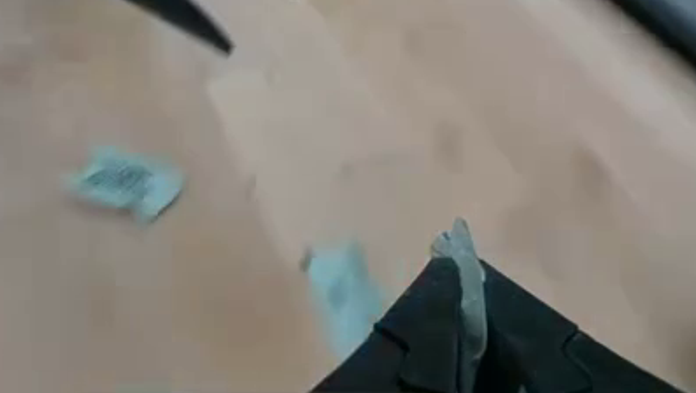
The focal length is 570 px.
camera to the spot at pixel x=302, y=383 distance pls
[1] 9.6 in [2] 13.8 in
1
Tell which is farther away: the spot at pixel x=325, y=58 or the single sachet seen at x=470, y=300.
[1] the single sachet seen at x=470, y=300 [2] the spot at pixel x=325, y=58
2
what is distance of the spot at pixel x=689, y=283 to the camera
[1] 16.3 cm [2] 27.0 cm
2
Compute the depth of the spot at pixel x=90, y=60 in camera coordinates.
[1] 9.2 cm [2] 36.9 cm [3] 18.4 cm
2
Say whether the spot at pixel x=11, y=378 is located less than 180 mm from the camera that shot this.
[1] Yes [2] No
2
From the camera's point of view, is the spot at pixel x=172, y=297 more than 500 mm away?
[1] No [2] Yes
1
